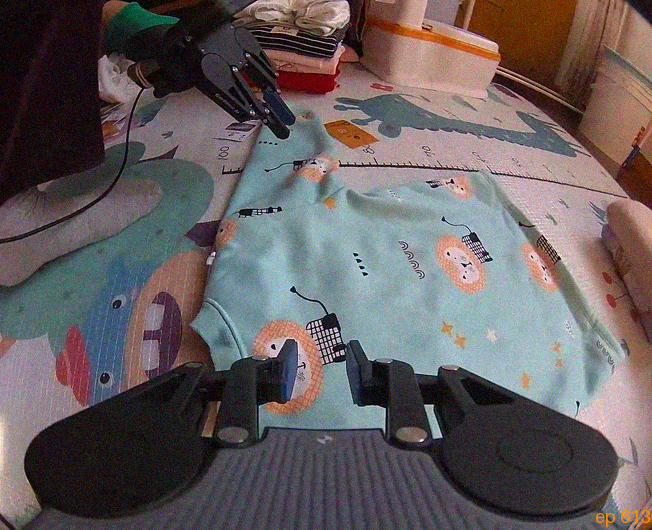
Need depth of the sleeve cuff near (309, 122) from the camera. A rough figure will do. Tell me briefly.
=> Roughly 17 inches from the viewpoint.
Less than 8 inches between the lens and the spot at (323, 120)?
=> no
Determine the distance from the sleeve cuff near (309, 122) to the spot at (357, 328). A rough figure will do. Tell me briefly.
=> Roughly 13 inches in a straight line.
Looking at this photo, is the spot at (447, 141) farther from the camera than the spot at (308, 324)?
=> yes
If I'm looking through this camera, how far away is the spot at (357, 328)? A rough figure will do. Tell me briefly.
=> Somewhere near 9 inches.
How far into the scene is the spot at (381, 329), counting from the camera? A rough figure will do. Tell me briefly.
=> 9 inches, roughly.
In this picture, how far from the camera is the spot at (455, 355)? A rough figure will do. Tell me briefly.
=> I'd say 9 inches.
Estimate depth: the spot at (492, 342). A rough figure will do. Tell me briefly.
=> 9 inches or so.
